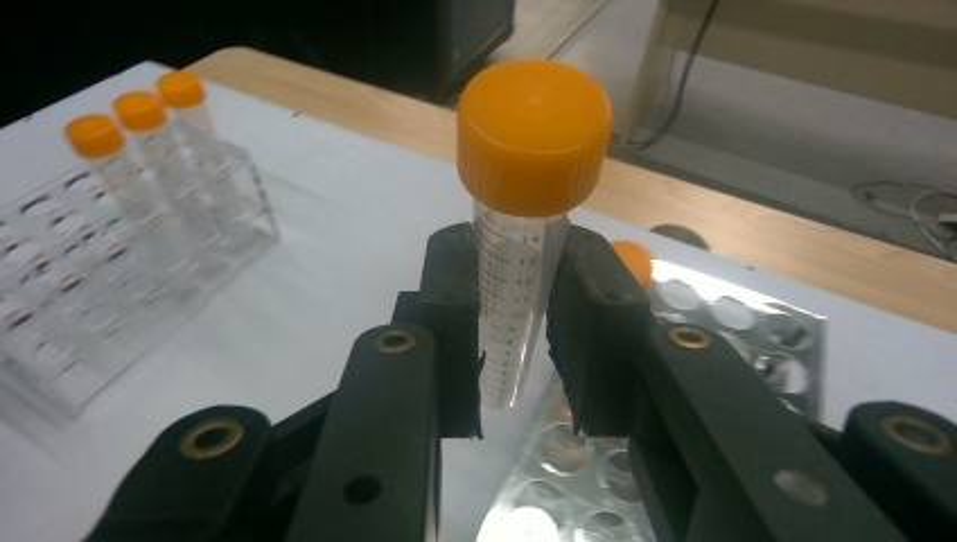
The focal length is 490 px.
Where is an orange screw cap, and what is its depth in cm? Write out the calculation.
Pixel: (138, 107)
Opposite edges: (131, 93), (149, 129)
Size in pixels = sqrt((149 - 131)**2 + (129 - 93)**2) = 40 px
Real size ~ 2.0 cm
Depth = focal length * real size / size in pixels = 490 * 2.0 / 40 = 24.5 cm
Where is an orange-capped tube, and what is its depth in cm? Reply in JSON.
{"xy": [533, 105], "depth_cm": 5.9}
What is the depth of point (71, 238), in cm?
24.7
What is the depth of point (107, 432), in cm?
25.1
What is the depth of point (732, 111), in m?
1.807
